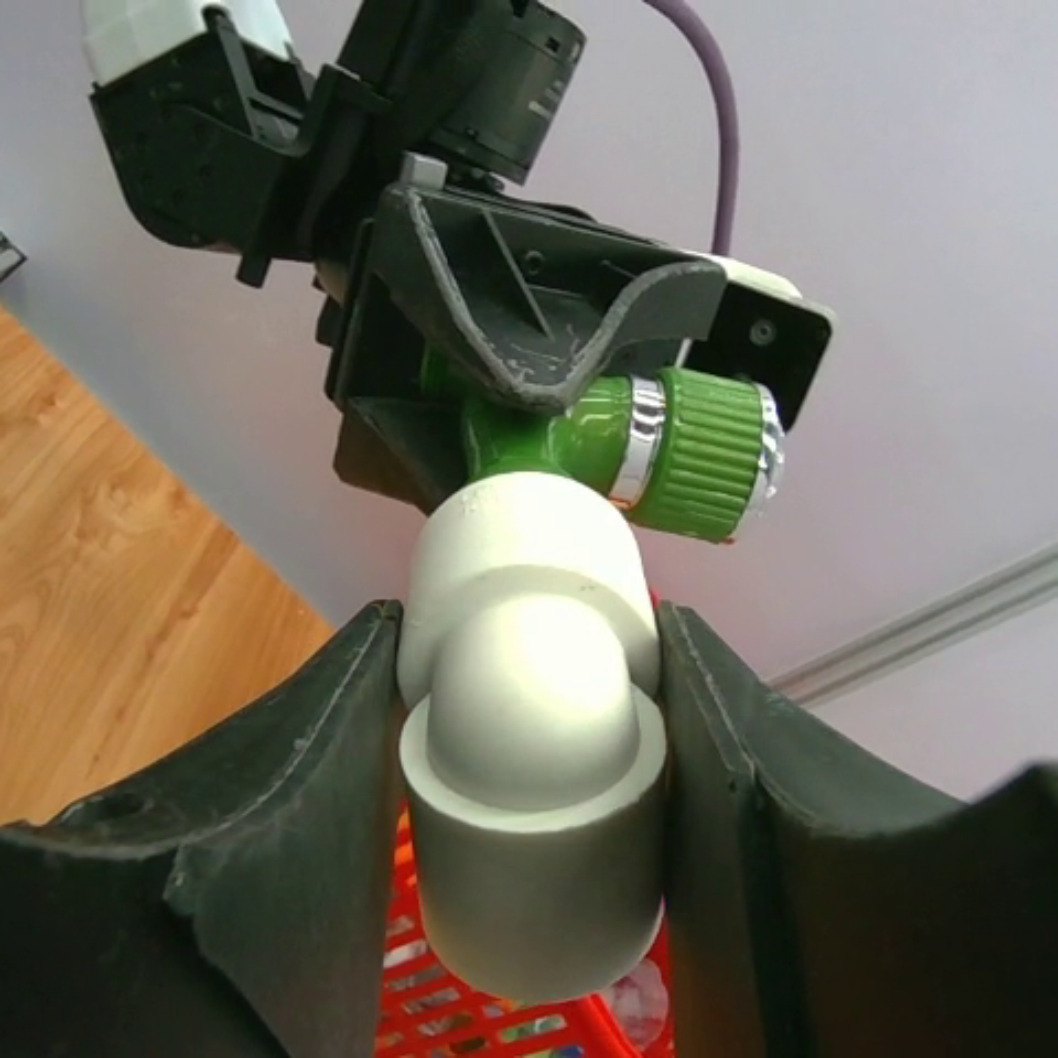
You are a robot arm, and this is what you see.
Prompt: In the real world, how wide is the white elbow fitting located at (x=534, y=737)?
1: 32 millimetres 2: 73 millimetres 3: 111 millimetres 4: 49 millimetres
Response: 1

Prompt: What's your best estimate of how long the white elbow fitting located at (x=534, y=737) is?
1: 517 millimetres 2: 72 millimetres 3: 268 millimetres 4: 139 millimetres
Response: 2

